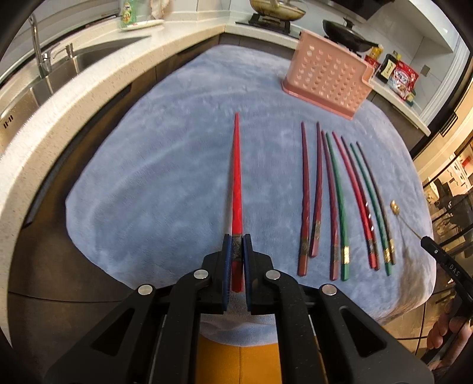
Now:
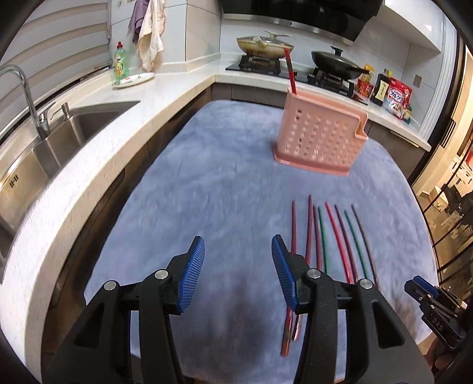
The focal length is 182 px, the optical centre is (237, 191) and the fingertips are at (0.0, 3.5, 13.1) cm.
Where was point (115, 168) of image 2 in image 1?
[123, 79]
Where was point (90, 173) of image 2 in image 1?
[97, 78]
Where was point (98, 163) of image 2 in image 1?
[108, 71]
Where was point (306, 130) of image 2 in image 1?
[317, 65]
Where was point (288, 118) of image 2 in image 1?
[301, 51]
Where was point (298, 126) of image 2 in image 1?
[309, 60]
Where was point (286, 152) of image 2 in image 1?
[296, 84]
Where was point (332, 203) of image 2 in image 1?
[338, 134]
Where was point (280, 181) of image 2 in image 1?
[289, 105]
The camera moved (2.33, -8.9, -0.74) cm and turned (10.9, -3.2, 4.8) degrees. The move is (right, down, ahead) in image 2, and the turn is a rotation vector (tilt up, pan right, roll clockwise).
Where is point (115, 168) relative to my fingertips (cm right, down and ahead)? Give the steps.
Match in image 1: (123, 79)
Lens distortion: too large to triangulate
Depth by eye ≈ 26.9 cm
Right of the camera ≈ -21.6 cm
Down from the camera ≈ -4.1 cm
Offset = (right, down, depth) - fingertips = (-21.6, -4.1, 26.9) - (0.0, 3.5, 13.1) = (-21.6, -7.6, 13.8) cm
Would closing now pinch that exact spot? no
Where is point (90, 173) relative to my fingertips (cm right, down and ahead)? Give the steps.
Match in image 1: (97, 78)
Lens distortion: too large to triangulate
Depth by eye ≈ 22.3 cm
Right of the camera ≈ -23.9 cm
Down from the camera ≈ -3.0 cm
Offset = (right, down, depth) - fingertips = (-23.9, -3.0, 22.3) - (0.0, 3.5, 13.1) = (-23.9, -6.5, 9.2) cm
Would closing now pinch that exact spot? no
